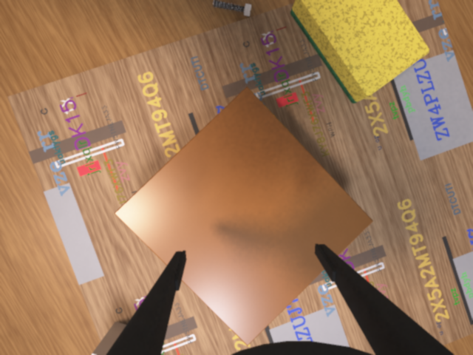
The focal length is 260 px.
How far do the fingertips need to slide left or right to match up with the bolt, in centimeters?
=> left 0.4
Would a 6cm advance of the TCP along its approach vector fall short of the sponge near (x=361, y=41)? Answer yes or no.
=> Yes
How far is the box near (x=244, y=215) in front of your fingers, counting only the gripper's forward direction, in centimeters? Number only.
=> 4.9
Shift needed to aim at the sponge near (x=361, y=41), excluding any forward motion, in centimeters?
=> right 10.6 and up 13.6
